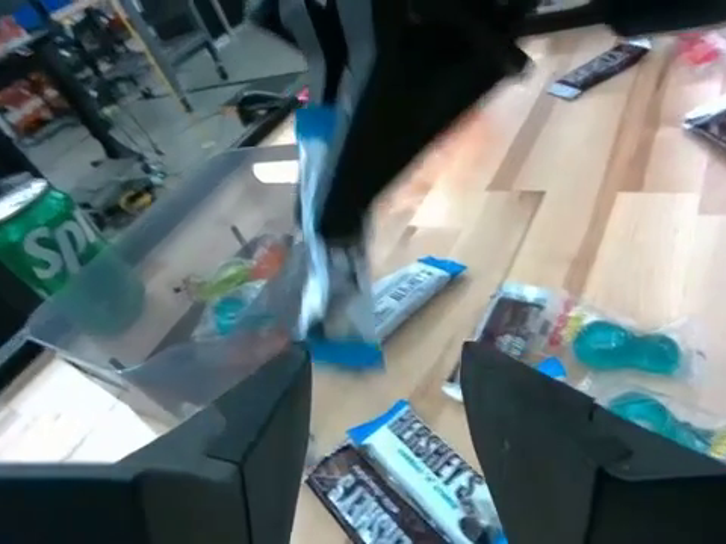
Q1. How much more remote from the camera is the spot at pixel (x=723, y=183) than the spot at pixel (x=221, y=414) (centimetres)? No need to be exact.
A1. 22 centimeters

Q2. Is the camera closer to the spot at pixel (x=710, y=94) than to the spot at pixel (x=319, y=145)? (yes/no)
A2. no

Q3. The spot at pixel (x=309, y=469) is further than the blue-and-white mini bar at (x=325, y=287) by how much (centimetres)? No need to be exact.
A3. 8 centimeters

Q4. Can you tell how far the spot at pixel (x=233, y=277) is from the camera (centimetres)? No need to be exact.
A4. 37 centimeters

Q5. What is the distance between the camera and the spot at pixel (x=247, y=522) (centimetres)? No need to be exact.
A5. 6 centimeters

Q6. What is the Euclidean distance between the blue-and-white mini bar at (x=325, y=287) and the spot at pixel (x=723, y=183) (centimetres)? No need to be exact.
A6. 26 centimeters

